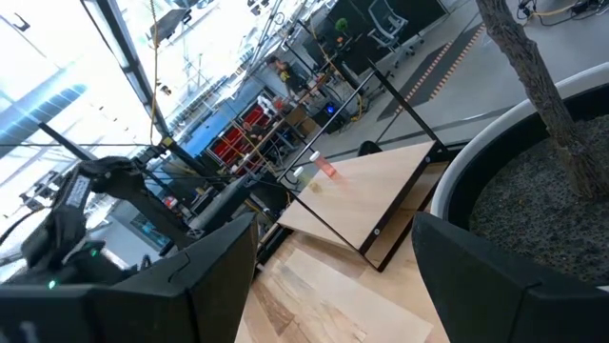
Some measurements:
<question>How much more distant than the surface at (31, 76) is the surface at (205, 29) (metres)?</question>
<answer>0.95 m</answer>
<question>What's the z-distance of the surface at (27, 56) from the camera (metres)?</question>
<answer>2.94 m</answer>
<question>Tell me the distance from the viewpoint to the surface at (277, 63). Use metres.</question>
<answer>4.25 m</answer>
